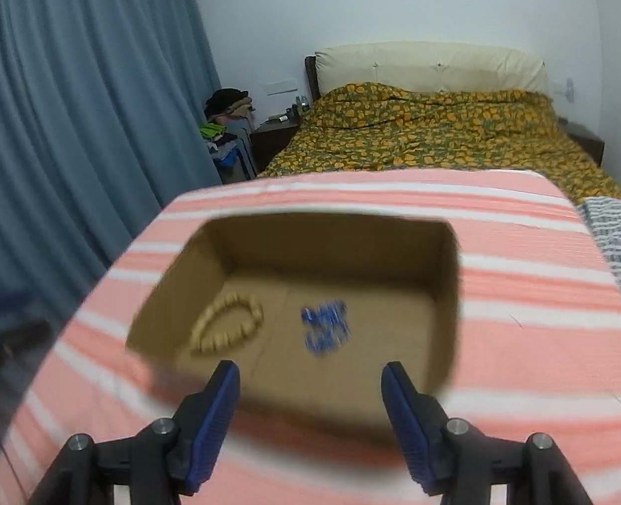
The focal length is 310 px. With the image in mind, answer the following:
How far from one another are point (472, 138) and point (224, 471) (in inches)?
63.68

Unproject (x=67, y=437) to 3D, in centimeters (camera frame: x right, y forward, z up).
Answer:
(-30.5, 23.8, -21.8)

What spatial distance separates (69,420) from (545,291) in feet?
1.952

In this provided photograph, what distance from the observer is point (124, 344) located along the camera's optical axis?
0.346m

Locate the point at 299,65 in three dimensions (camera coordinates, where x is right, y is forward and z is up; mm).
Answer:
(-71, 1838, 1292)

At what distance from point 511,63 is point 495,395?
1.990m

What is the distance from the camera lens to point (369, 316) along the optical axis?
300 mm

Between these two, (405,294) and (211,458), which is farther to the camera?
(405,294)

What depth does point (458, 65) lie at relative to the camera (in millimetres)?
1433

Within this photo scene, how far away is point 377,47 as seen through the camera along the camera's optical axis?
1.553 m

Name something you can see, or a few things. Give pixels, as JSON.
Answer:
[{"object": "tan wooden bead bracelet", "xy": [227, 322]}, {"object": "open cardboard box", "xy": [444, 319]}, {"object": "blue curtain", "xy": [41, 115]}]

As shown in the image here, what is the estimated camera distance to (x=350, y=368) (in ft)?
0.849

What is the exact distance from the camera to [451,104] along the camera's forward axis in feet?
4.911

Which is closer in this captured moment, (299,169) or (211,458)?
(211,458)

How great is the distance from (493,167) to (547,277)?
3.307 feet

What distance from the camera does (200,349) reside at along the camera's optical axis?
31.5 centimetres

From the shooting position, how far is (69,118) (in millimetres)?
922

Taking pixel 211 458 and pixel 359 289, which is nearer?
pixel 211 458
